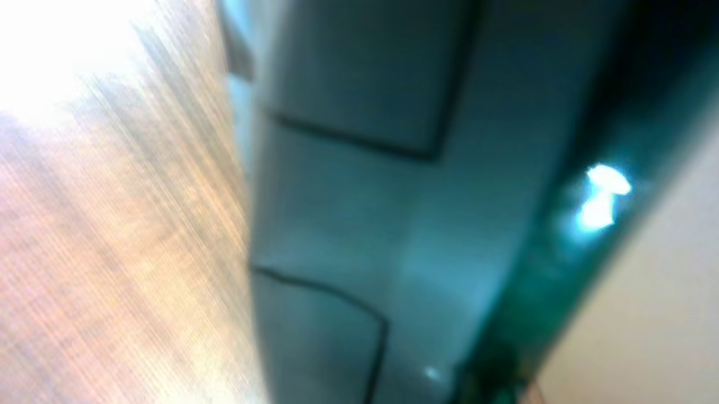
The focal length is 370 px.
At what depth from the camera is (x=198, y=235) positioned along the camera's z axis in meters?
0.273

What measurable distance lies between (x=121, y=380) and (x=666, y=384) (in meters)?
0.474

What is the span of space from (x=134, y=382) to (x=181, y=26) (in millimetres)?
257

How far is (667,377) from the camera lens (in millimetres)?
346

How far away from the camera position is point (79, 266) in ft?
0.761

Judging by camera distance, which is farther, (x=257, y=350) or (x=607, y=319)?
(x=607, y=319)

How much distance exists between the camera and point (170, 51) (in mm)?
266

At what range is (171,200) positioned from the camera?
26.3 cm

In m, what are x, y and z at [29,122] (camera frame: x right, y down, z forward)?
(-0.199, -0.048, 0.221)

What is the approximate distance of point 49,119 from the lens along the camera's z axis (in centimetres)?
22.6

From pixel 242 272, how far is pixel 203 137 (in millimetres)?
109

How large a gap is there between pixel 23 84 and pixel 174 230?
12.4 centimetres

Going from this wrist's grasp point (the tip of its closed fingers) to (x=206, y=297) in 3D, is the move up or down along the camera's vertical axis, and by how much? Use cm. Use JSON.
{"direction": "down", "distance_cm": 3.9}

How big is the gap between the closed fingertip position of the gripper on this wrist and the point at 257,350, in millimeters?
233

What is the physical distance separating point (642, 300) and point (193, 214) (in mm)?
393

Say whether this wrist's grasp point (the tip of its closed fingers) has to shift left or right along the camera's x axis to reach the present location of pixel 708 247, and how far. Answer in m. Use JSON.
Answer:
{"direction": "right", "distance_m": 0.261}

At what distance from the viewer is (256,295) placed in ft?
0.960

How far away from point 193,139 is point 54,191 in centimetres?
9.1

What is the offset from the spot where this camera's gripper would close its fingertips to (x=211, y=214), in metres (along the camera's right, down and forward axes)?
(-0.110, -0.024, 0.184)

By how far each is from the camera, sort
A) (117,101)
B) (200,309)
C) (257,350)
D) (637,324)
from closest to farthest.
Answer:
(117,101) < (200,309) < (257,350) < (637,324)

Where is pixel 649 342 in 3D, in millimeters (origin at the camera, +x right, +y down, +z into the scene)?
(279, 135, 342)

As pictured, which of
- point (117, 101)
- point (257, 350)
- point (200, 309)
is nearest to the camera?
point (117, 101)

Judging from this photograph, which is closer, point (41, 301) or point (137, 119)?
point (41, 301)

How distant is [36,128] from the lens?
0.729ft

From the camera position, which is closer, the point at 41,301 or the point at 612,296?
the point at 41,301

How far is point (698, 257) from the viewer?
27.6 centimetres

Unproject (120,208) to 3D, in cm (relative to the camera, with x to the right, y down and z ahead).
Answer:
(-16.0, 0.5, 24.6)
